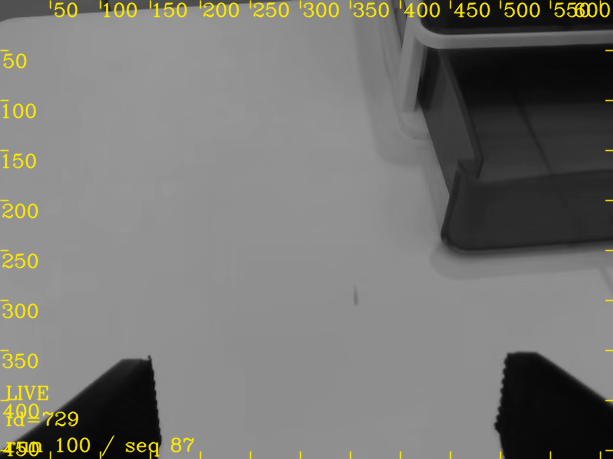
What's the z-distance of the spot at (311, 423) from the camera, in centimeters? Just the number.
31.1
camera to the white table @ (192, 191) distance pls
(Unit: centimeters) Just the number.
44.2
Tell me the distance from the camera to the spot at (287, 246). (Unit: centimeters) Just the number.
39.8
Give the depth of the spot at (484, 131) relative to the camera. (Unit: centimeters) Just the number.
46.5
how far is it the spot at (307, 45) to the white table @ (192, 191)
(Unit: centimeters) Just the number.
25.6
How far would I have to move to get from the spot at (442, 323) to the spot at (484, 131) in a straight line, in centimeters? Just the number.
21.1
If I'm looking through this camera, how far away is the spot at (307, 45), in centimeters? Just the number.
58.2
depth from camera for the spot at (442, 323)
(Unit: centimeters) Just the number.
34.9
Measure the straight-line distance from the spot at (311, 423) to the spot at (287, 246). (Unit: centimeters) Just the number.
14.1
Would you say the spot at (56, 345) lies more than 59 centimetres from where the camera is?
No.
